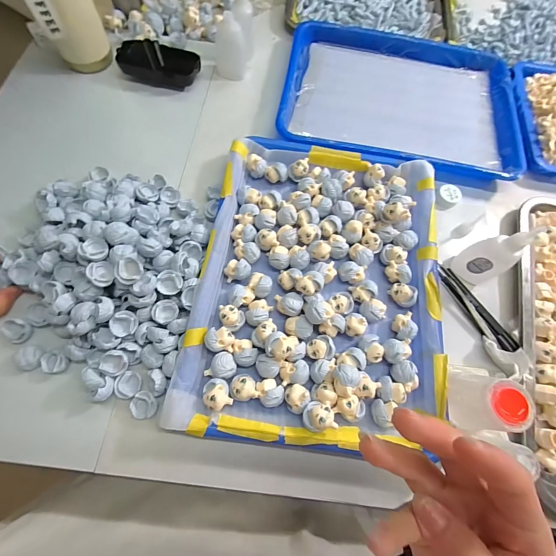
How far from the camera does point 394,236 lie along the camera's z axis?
13.10 inches

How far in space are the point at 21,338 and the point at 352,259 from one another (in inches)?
13.70

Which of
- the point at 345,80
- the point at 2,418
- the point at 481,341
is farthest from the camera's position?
the point at 345,80

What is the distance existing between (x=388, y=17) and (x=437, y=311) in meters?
0.504

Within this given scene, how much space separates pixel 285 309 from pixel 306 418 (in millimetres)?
102

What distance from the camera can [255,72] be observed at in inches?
17.35

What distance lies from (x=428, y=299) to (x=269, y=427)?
20.5cm

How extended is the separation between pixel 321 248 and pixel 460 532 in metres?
0.234

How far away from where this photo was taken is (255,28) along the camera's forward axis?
18.57 inches

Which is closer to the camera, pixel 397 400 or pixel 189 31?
pixel 397 400

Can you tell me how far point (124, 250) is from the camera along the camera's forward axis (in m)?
0.272

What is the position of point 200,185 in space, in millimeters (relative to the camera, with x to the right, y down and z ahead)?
(-97, -117, 358)

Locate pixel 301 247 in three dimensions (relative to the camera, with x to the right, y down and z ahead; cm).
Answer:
(2.7, -3.5, 32.7)

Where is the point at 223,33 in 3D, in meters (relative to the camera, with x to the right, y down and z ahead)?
(-0.072, -0.326, 0.380)

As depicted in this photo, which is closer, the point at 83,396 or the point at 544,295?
the point at 83,396

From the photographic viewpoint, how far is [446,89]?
0.443m

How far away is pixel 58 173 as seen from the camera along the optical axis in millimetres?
464

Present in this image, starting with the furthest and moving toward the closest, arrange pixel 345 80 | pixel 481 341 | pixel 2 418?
pixel 345 80, pixel 481 341, pixel 2 418

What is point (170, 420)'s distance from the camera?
24.0 centimetres

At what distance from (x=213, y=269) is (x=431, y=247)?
242 millimetres

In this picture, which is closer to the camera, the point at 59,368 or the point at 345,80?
the point at 59,368

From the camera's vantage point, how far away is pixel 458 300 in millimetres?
328

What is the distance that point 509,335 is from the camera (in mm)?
311
